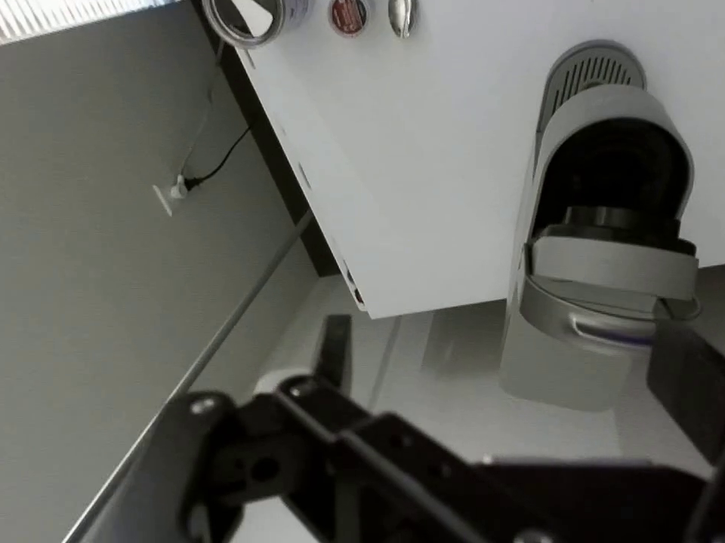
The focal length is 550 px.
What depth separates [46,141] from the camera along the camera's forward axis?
93.7 centimetres

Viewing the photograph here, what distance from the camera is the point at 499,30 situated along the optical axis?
0.638 meters

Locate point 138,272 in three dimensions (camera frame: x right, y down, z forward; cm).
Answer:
(-41.5, 0.2, 106.7)

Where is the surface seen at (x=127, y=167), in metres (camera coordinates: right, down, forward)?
(-0.440, -0.197, 1.079)

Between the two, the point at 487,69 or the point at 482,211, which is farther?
the point at 482,211

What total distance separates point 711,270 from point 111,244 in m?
1.122

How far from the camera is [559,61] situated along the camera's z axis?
63.0 centimetres

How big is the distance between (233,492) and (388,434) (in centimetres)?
4.0

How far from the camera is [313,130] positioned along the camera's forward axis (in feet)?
2.587

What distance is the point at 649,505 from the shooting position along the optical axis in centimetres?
8.3

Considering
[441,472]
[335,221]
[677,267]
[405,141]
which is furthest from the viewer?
[335,221]

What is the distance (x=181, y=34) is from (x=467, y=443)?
1065mm

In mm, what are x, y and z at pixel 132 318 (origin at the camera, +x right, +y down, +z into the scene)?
(-416, 86, 1042)

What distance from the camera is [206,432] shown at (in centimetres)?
10.1

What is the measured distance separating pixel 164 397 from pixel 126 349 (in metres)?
0.124

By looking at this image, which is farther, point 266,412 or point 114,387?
point 114,387

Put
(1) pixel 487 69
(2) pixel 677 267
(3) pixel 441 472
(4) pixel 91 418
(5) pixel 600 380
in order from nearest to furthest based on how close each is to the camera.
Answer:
1. (3) pixel 441 472
2. (2) pixel 677 267
3. (5) pixel 600 380
4. (1) pixel 487 69
5. (4) pixel 91 418

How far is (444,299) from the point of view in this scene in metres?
0.877

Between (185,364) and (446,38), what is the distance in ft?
2.656

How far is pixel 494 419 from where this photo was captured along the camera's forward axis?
36.64 inches

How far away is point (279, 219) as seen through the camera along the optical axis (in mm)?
1529

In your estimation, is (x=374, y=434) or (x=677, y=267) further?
(x=677, y=267)

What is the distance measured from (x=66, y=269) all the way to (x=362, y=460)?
0.971m
